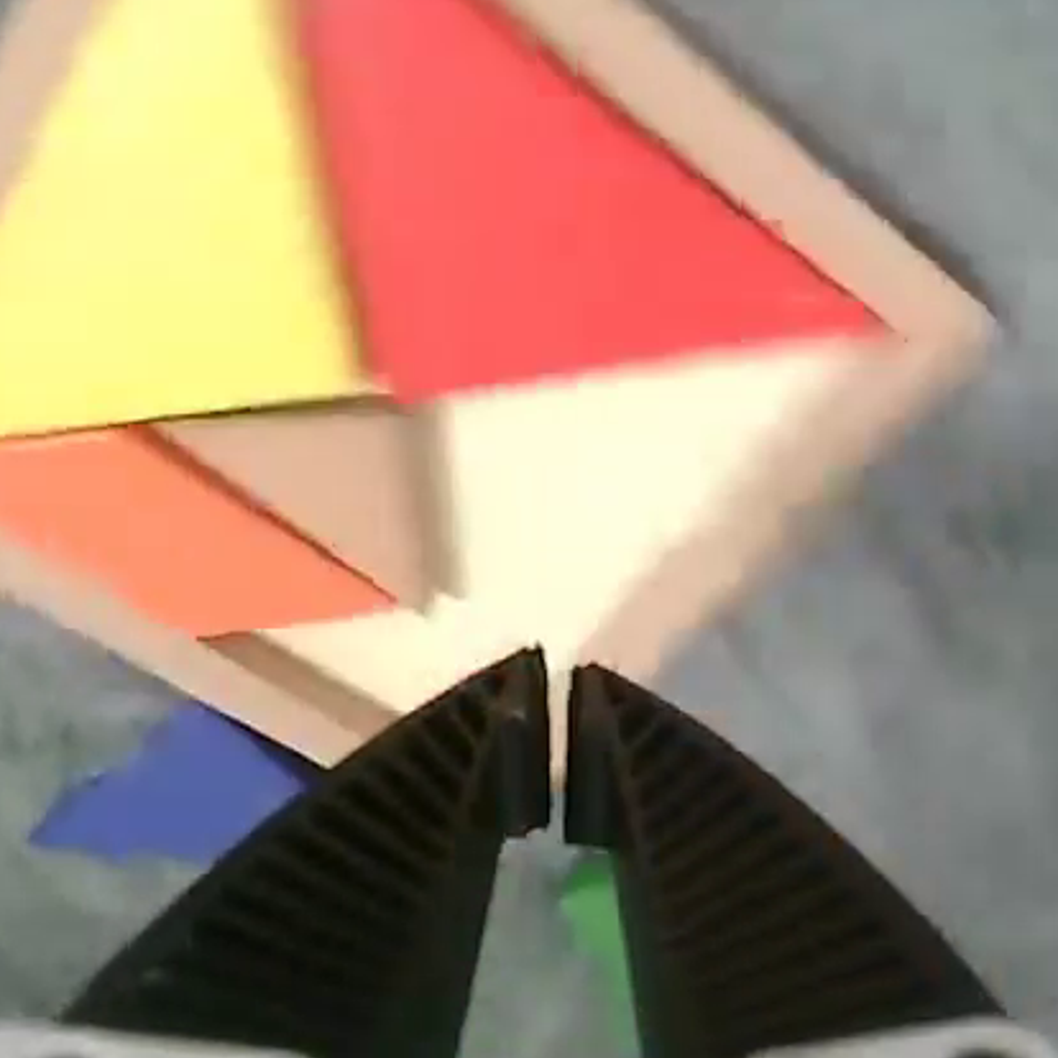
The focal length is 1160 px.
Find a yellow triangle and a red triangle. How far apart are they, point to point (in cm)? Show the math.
Yellow triangle: at (154, 274), depth ~ 15.9 cm
Red triangle: at (530, 238), depth ~ 15.4 cm
Offset in the image plane ~ 5.2 cm
Depth offset = 15.9 - 15.4 = 0.5 cm
Straight-line distance = sqrt(offset in the image plane**2 + depth offset**2) = sqrt(5.2**2 + 0.5**2) = 5.2 cm
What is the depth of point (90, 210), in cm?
15.6
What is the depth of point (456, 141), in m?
0.149
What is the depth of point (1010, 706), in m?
0.199
